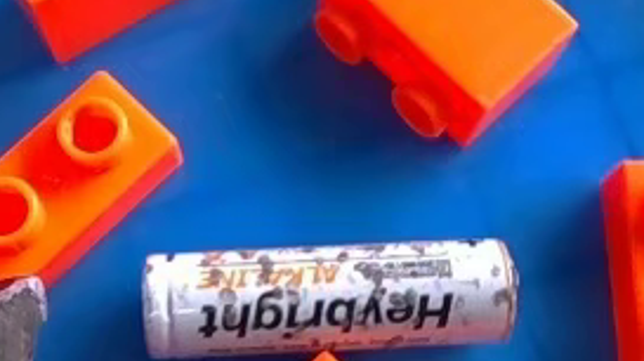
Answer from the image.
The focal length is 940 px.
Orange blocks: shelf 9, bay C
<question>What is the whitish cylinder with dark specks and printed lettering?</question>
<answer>An alkaline battery</answer>
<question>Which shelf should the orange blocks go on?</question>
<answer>Shelf 9</answer>
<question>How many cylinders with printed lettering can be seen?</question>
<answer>One</answer>
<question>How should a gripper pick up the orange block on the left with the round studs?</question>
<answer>Close the jaws gently on its flat, straight sides, keeping clear of the round studs.</answer>
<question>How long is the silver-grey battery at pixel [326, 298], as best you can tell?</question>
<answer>1.9 inches</answer>
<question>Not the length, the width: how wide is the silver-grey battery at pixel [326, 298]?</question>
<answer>0.5 inches</answer>
